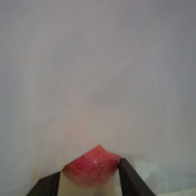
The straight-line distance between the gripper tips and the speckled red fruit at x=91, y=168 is 1 cm.
